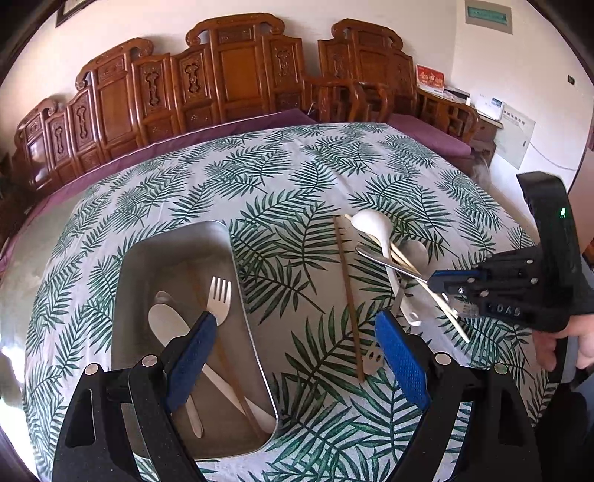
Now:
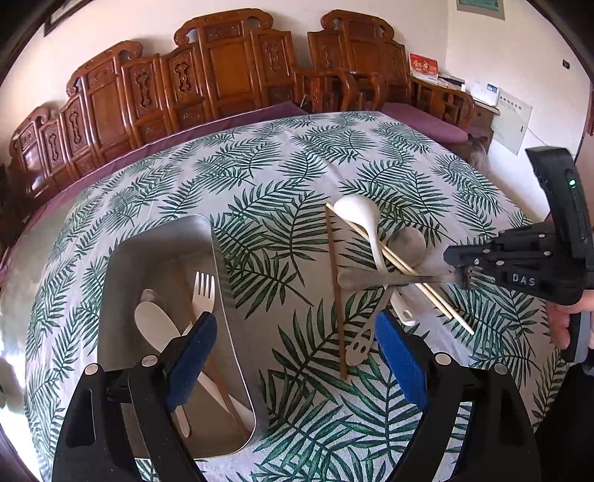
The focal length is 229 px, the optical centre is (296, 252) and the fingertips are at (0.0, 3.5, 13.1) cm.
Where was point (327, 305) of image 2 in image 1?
[338, 313]
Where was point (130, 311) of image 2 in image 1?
[142, 312]
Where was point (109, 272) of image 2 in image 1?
[122, 272]
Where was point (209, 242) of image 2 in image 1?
[226, 248]
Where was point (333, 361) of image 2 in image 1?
[344, 366]
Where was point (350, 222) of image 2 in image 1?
[360, 234]
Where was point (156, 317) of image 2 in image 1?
[171, 320]
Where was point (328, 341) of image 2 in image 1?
[338, 347]
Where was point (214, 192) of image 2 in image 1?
[226, 197]
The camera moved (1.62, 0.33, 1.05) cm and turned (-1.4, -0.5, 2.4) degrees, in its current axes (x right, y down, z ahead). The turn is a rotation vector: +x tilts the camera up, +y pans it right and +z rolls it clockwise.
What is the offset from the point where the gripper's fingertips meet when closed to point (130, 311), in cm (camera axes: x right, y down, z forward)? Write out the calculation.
In image 1: (142, 312)
Lens distortion: too large to triangulate
Estimated depth: about 18.5 cm
Right of the camera: about -17.2 cm
Down from the camera: about 6.1 cm
Offset = (right, down, depth) - fingertips = (-17.2, 6.1, 18.5) - (0.0, 3.5, 13.1) = (-17.2, 2.6, 5.4) cm
Between the fingers? no
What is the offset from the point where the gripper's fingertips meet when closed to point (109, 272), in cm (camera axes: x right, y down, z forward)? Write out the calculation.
In image 1: (122, 272)
Lens distortion: too large to triangulate
Estimated depth: about 17.1 cm
Right of the camera: about -18.7 cm
Down from the camera: about 2.0 cm
Offset = (right, down, depth) - fingertips = (-18.7, 2.0, 17.1) - (0.0, 3.5, 13.1) = (-18.7, -1.5, 4.0) cm
Between the fingers? no
